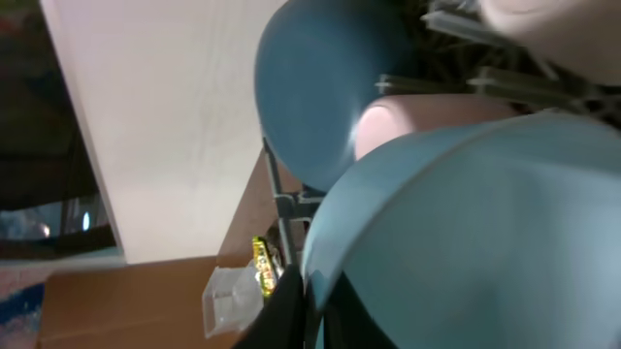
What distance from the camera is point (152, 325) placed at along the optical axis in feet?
3.850

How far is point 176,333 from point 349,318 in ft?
4.471

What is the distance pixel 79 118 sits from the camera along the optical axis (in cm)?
57.5

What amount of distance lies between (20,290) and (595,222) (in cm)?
151.3

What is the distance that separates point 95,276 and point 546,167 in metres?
1.446

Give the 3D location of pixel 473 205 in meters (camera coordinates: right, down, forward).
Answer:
(0.068, 0.013, 0.129)

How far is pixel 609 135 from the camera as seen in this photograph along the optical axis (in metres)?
0.105

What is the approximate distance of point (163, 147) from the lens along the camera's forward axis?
693 mm

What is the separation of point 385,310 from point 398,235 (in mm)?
36

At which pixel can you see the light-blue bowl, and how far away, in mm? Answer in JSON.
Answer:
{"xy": [485, 241], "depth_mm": 137}

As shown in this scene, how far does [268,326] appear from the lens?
62 millimetres

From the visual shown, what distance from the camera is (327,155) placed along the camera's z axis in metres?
0.271

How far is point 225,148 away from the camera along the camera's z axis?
74.5 cm

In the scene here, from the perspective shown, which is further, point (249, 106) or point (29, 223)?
point (29, 223)

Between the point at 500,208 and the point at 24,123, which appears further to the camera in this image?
the point at 24,123

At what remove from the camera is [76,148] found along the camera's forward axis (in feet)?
4.529

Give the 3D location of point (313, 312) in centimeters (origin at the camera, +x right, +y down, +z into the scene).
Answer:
(0.1, 3.3, 7.5)

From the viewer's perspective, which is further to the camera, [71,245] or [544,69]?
[71,245]
